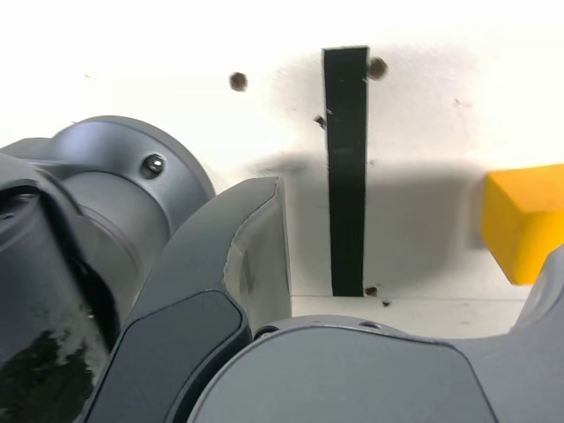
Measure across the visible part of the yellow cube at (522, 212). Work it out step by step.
Real span ≈ 5.6 cm
Opposite edges: (522, 167), (522, 285)
Apparent span = 285 − 167 = 118 px
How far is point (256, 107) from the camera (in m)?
0.17
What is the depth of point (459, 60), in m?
0.15
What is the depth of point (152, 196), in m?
0.18
